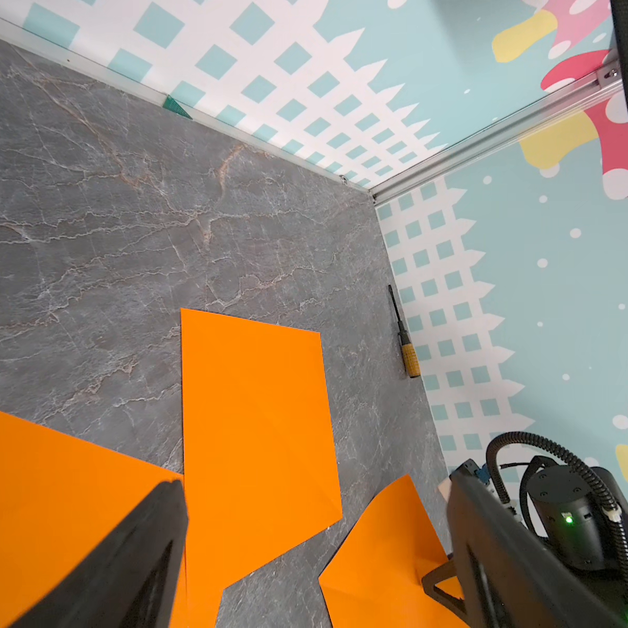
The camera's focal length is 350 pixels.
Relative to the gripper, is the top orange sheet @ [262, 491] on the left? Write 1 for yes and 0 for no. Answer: 1
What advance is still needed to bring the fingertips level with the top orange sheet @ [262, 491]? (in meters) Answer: 0.138
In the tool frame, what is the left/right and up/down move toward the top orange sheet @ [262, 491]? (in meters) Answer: left by 0.042, down by 0.180
